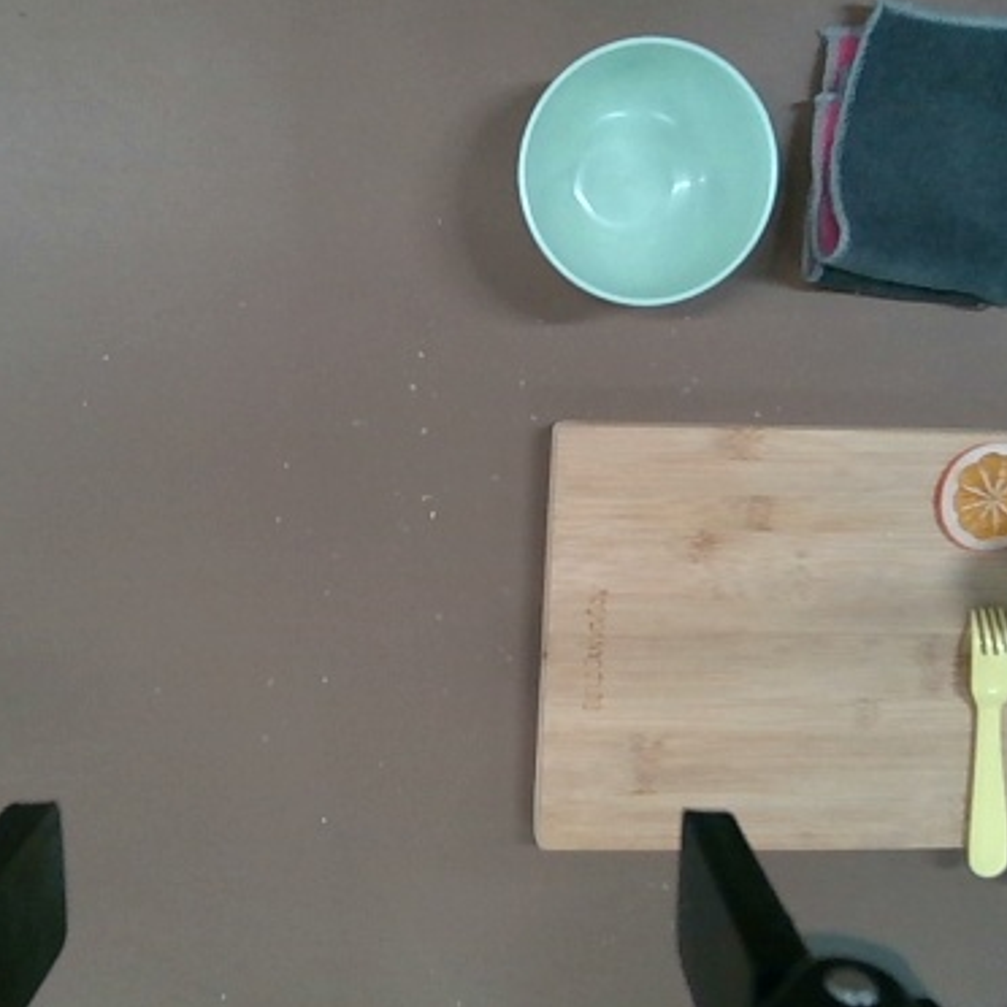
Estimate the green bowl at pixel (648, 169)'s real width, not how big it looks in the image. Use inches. 4.8
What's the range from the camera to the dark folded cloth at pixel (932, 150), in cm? 51.9
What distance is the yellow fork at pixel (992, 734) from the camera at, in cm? 57.7
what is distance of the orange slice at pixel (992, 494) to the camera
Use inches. 21.7
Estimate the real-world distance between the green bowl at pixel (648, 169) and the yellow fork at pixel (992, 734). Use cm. 36.4
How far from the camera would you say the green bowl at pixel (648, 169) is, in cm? 52.0
